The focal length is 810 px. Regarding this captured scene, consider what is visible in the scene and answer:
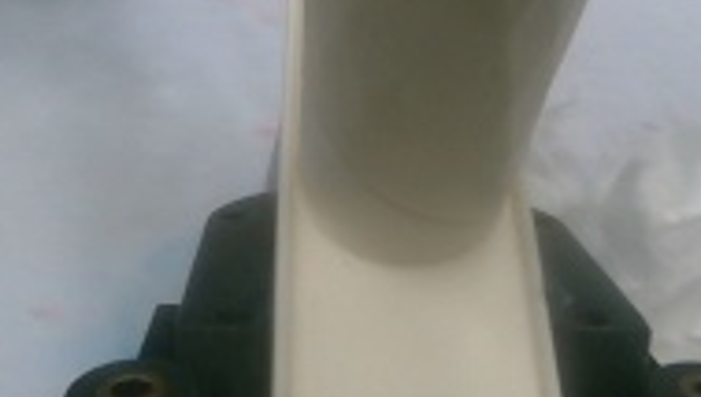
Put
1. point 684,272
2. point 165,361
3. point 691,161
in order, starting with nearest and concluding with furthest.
point 165,361 → point 684,272 → point 691,161

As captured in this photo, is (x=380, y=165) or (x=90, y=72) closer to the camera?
(x=380, y=165)

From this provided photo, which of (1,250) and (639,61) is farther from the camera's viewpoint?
(639,61)

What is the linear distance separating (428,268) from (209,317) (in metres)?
0.024

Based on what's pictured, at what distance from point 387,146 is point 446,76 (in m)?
0.011

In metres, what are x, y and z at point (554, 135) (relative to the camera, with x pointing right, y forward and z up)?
(0.051, 0.208, 0.016)

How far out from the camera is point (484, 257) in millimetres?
88

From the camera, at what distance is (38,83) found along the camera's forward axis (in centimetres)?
21.5

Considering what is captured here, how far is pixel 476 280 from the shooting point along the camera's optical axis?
8.6 cm

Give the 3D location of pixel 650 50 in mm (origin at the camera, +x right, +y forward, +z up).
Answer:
(82, 227, 40)

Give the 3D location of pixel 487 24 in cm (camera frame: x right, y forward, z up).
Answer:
(1.1, 6.8, 1.4)

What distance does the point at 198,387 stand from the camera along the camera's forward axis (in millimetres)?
78

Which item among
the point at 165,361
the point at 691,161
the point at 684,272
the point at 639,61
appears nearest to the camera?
the point at 165,361

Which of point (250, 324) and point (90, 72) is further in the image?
point (90, 72)

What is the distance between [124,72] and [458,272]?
0.156 meters

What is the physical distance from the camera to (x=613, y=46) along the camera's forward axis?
0.227 m

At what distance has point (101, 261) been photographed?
0.596 feet

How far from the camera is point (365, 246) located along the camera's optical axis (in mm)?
87

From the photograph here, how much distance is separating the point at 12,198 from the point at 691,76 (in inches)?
7.02

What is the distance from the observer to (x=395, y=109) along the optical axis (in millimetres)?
76

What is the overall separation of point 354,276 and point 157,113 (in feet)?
0.449

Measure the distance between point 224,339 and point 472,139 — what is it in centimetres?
3.1

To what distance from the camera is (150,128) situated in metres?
0.206
